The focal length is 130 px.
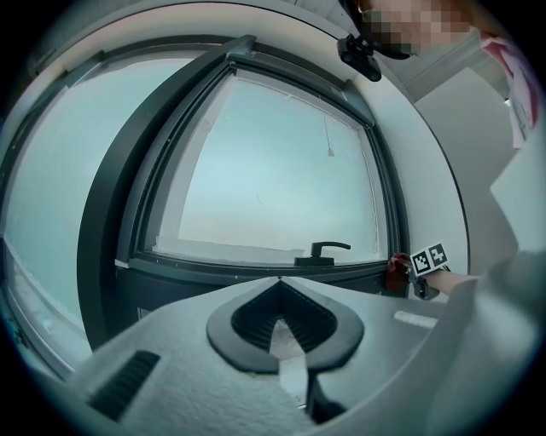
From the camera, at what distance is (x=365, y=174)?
545 millimetres

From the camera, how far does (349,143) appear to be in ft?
1.817

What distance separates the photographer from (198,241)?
0.854ft

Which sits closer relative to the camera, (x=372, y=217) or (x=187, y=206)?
(x=187, y=206)

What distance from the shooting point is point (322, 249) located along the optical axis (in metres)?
0.365

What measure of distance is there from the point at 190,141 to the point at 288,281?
409 millimetres

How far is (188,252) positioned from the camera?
248 millimetres

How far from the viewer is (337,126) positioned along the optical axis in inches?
21.88

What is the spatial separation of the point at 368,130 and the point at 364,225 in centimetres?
56.3

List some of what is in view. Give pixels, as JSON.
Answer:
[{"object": "cloth", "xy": [397, 270]}]

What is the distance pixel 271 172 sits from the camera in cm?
35.9

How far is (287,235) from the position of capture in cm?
33.5

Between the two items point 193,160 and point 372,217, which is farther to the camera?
point 372,217

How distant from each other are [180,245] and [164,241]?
4.0cm

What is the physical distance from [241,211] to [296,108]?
53.3cm

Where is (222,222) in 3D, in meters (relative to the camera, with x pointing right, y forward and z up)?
(-0.123, 0.287, -0.015)

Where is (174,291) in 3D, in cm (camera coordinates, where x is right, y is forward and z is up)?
(-17.2, 16.9, -12.9)

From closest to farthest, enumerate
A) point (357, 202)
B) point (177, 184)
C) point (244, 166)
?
point (177, 184) → point (244, 166) → point (357, 202)
